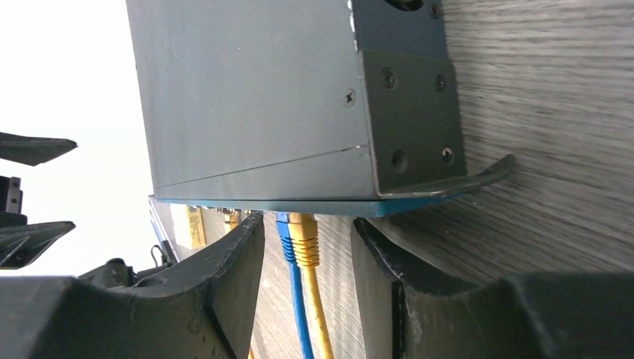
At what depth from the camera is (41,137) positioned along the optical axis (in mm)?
343

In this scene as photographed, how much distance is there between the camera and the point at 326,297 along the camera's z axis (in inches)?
7.76

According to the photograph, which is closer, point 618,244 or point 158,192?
point 618,244

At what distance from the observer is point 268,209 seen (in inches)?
5.89

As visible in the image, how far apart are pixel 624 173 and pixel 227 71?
161 millimetres

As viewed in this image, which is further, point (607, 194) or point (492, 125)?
point (492, 125)

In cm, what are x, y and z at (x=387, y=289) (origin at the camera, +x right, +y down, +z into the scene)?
(1.7, 2.5, 7.5)

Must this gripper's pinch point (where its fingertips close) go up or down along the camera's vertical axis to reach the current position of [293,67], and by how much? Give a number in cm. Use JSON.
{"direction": "up", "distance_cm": 6.0}

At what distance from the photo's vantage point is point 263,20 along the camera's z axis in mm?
130

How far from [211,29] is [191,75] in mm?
55

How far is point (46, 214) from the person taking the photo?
707 millimetres

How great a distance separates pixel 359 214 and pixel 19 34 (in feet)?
2.568

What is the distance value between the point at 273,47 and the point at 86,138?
74.4 cm

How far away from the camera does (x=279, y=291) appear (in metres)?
0.251

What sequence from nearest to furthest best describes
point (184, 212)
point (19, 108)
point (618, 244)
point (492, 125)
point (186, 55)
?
point (618, 244)
point (492, 125)
point (186, 55)
point (184, 212)
point (19, 108)

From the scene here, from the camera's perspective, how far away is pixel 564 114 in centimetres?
8.7

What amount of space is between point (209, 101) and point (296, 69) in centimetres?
10.2

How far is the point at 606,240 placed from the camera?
8.3 cm

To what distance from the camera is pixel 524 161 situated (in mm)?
96

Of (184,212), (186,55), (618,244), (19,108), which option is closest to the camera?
(618,244)

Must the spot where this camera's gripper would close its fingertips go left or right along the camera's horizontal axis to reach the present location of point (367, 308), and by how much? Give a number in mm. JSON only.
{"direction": "right", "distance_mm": 20}

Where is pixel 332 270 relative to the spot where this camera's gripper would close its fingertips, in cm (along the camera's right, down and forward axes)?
(1.4, 3.2, 3.9)

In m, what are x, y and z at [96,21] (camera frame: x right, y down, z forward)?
(-0.430, -0.321, 0.632)

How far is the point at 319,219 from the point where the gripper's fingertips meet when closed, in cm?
4.4

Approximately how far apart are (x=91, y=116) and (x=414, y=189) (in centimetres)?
79.7

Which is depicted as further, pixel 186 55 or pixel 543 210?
pixel 186 55

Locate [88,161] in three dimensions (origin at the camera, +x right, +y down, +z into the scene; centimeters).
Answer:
(-50.1, -4.8, 71.5)
